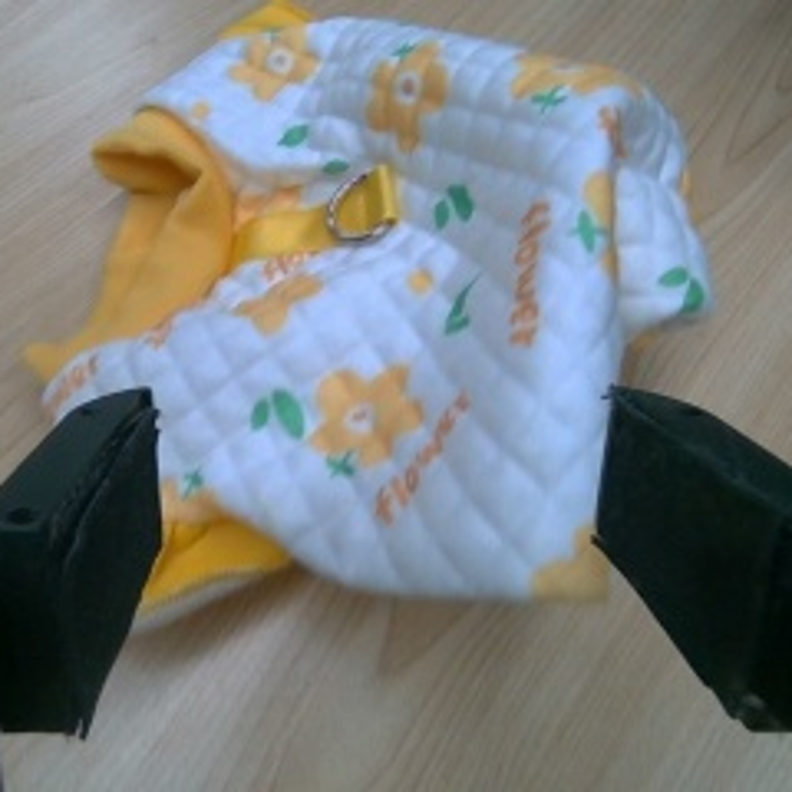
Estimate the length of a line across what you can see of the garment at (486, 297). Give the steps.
True span ≈ 16.9 cm
Opposite edges: (95, 312), (709, 290)
Span in the image = √((709 - 95)² + (312 - 290)²) = 614 px
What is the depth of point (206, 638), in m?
0.181
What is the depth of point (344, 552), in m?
0.161
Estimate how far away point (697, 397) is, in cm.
21.4
